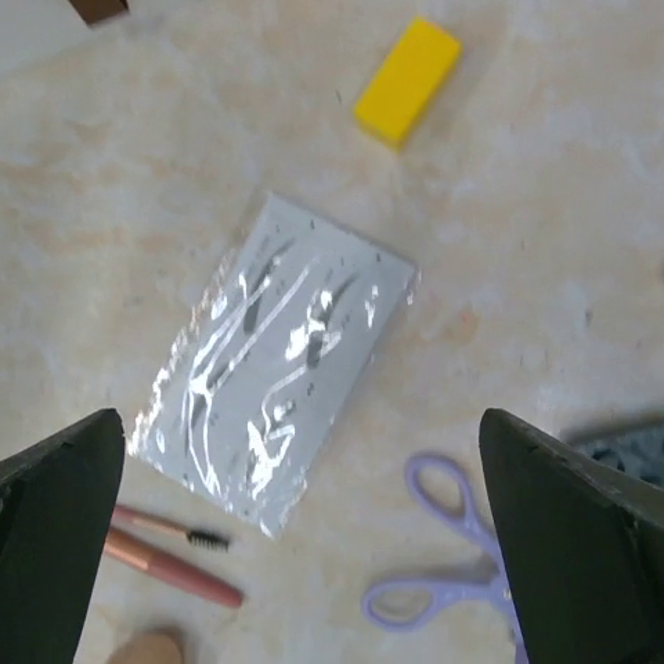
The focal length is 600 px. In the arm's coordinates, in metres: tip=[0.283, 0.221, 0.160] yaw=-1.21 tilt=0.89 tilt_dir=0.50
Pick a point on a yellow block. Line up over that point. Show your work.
Yellow block: pixel (421, 61)
Where the gripper would land: (356, 382)
Gap right in the picture ≈ 0.030 m
Gap up in the picture ≈ 0.142 m
Picture right, in the arm's axes = (cos(yaw), sin(yaw)) = (cos(-1.21), sin(-1.21)) = (0.353, -0.936)
Picture up, in the arm's axes = (-sin(yaw), cos(yaw)) = (0.936, 0.353)
Move = gap right * picture right + gap up * picture up = 0.030 * (0.353, -0.936) + 0.142 * (0.936, 0.353) = (0.144, 0.022) m
New position = tip + move = (0.283, 0.221) + (0.144, 0.022) = (0.427, 0.243) m
Length of the move = sqrt(0.144^2 + 0.022^2) = 0.146 m
Lined up to begin with (within 0.02 m)? 0.146 >= 0.02, so no
